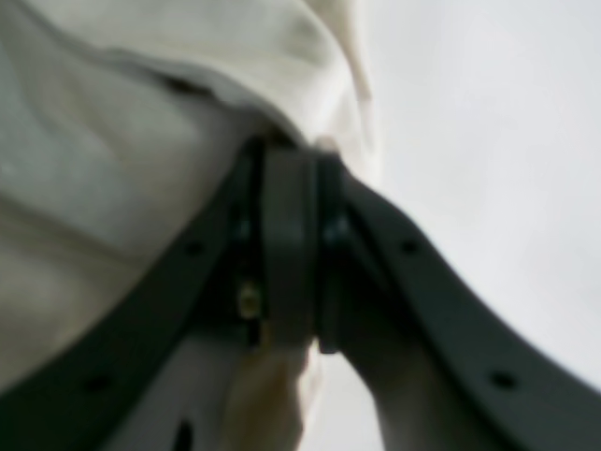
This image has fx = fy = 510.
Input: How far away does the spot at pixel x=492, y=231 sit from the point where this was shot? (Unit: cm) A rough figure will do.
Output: 17
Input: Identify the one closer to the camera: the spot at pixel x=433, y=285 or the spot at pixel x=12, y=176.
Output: spot at pixel x=433, y=285
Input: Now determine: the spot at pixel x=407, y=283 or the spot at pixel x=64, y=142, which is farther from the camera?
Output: spot at pixel x=64, y=142
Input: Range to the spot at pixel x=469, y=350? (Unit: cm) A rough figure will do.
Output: 6
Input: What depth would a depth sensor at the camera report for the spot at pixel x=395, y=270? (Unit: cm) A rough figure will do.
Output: 8
